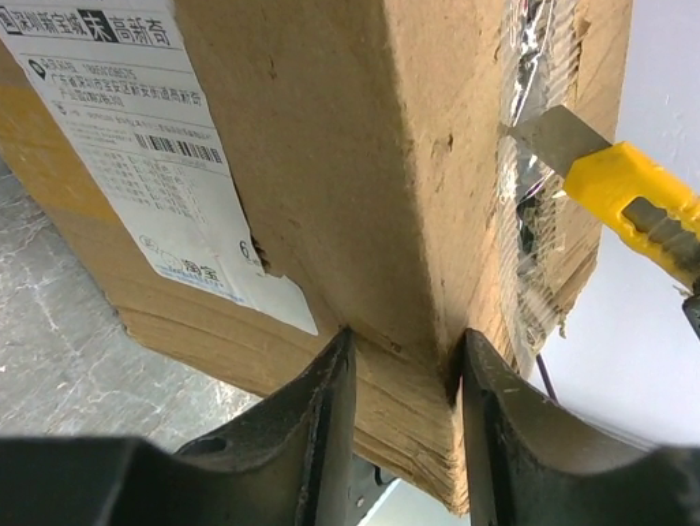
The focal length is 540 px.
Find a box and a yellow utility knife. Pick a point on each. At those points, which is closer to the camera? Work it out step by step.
Box: at (296, 170), depth ≈ 10.6 cm
Yellow utility knife: at (667, 223), depth ≈ 13.8 cm
Compare the depths: 10.6 < 13.8
Answer: box
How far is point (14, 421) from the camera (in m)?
0.217
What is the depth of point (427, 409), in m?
0.147
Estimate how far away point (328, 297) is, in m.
0.133
